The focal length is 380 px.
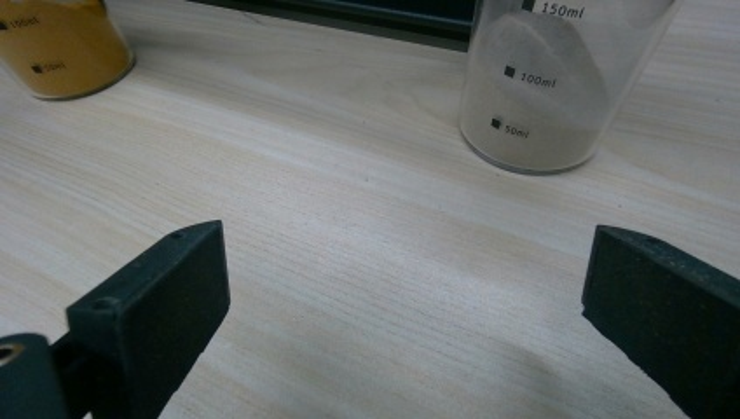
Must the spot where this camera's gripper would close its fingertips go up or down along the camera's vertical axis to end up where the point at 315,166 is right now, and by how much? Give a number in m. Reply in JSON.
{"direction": "up", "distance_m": 0.027}

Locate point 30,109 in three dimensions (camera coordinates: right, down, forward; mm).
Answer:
(-177, -53, 197)

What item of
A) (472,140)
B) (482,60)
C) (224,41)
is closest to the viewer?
(482,60)

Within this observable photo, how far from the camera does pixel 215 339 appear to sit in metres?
0.12

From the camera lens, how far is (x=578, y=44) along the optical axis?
10.9 cm

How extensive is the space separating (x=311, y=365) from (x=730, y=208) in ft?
0.51

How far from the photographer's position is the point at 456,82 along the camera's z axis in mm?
190

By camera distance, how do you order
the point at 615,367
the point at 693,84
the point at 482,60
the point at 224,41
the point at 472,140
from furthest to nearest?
1. the point at 224,41
2. the point at 693,84
3. the point at 472,140
4. the point at 482,60
5. the point at 615,367

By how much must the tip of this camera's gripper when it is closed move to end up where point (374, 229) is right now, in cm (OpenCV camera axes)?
(-0.7, -0.1, 2.5)

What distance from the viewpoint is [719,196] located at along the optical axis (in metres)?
0.14

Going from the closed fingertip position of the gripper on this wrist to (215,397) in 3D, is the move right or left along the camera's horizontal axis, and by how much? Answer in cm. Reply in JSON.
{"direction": "left", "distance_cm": 5.2}

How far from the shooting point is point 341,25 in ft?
0.77

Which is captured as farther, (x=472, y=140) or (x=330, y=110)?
(x=330, y=110)

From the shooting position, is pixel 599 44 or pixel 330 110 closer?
pixel 599 44

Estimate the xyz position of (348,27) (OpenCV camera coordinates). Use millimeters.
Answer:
(-13, -113, 233)

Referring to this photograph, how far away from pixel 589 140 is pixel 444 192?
5.6 centimetres

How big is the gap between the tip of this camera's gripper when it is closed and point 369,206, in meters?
0.04

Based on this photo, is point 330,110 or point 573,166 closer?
point 573,166

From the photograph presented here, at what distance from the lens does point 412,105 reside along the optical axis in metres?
0.18

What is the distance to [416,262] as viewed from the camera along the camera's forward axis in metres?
0.13

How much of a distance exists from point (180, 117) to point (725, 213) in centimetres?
23.0

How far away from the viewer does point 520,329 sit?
11.3cm

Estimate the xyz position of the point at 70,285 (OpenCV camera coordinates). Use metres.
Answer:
(-0.104, 0.026, 0.131)

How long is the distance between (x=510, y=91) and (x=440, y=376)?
0.311 feet

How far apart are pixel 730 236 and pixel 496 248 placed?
0.260 feet

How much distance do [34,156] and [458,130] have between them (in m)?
0.20

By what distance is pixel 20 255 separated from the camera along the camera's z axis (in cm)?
13.9
